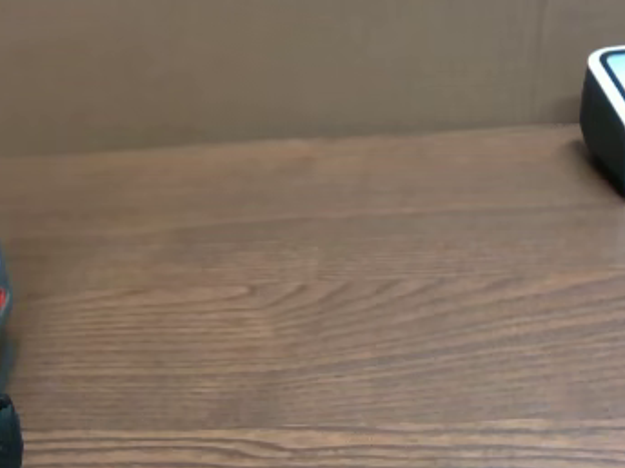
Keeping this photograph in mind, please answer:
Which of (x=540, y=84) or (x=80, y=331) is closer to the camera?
(x=80, y=331)

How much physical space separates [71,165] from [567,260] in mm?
489

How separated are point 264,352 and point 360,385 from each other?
0.207 ft

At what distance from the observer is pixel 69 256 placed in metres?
0.468

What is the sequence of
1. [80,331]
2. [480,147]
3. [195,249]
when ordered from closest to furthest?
[80,331] → [195,249] → [480,147]

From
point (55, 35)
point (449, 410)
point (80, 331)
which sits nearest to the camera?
point (449, 410)

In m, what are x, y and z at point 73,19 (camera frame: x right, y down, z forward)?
(-0.247, -0.223, 0.604)

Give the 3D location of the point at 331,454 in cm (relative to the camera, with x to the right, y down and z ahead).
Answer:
(0.9, 10.7, 29.0)

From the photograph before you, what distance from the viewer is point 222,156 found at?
1.981ft

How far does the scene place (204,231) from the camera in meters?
0.481

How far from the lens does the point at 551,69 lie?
1.907 ft

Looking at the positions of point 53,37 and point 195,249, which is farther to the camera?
point 53,37

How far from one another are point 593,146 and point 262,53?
1.081ft

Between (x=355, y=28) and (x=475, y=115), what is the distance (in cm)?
15.5

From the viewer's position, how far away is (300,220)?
0.482 metres

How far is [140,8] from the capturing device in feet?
1.941

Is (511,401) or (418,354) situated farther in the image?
(418,354)

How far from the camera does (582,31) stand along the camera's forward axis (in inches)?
22.03

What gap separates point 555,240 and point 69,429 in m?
0.339

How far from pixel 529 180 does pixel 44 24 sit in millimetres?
509

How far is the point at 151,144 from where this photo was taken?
0.670 metres

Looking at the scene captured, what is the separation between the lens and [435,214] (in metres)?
0.471

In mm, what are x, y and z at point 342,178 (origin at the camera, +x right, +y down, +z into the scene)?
(27, -51, 539)
